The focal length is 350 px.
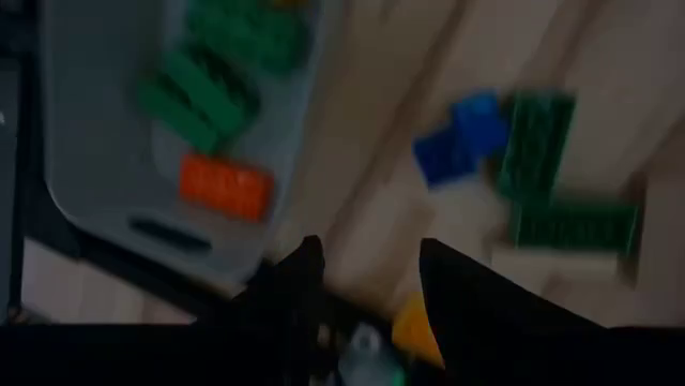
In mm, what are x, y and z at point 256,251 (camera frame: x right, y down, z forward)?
(-56, 35, 218)

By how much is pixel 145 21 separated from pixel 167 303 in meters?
0.220

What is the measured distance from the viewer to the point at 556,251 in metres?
0.214

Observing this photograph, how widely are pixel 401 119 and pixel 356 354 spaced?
0.179 m

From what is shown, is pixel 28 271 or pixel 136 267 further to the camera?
pixel 28 271

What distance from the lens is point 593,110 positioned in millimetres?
209

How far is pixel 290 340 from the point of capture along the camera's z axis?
0.063m

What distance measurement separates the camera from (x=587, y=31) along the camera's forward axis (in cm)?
19.7

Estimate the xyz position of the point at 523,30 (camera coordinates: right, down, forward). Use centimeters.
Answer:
(10.6, -9.8, 20.3)

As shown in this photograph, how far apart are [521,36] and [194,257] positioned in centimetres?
24.0

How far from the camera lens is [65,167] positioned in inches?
8.22

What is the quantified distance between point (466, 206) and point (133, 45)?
24.7 centimetres

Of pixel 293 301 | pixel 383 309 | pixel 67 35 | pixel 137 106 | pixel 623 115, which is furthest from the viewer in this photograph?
pixel 383 309

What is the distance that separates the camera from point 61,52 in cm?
18.4

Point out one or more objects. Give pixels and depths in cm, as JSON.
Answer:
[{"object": "orange block", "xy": [224, 184], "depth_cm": 24.7}, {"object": "grey bin", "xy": [107, 161], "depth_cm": 23.5}, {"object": "blue block", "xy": [463, 136], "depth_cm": 19.9}]

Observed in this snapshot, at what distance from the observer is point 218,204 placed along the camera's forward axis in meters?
0.253

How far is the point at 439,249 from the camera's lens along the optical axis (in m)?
0.096

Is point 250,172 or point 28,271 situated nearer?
point 250,172
